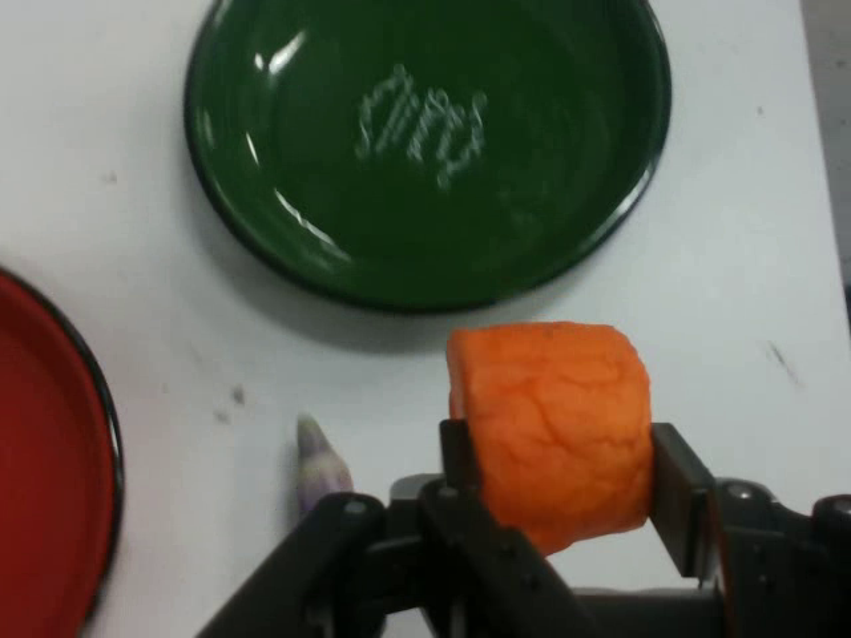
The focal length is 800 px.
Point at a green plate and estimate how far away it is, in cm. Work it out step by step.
Location: (426, 132)
Edges: (192, 156), (658, 156)
Size in pixels = 658 − 192 = 466 px
True size ≈ 20.9 cm
Distance = focal length × true size ÷ size in pixels = 800 × 20.9 ÷ 466 = 35.9 cm
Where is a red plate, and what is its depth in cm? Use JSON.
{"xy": [47, 451], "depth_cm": 35.7}
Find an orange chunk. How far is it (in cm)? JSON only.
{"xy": [553, 428], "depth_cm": 16.4}
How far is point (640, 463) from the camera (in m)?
0.17
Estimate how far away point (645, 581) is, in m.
0.34
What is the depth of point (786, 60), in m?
0.40
